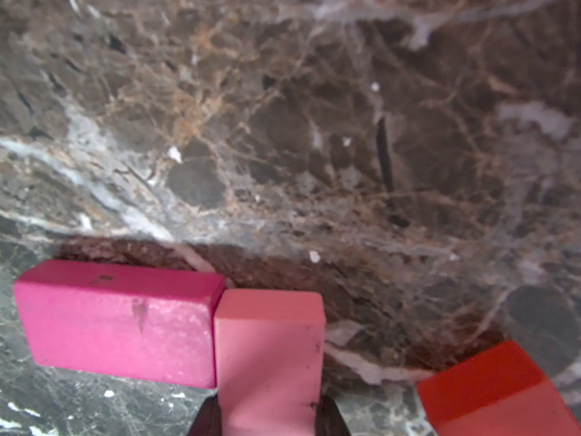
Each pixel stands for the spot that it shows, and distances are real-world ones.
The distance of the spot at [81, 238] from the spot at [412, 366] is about 10.9cm.
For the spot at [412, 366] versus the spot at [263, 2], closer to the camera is the spot at [263, 2].
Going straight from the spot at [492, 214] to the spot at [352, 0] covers 5.7cm.
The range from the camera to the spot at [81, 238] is 8.9cm.
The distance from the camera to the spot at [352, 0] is 6.9cm.
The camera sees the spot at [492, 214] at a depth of 7.9cm.
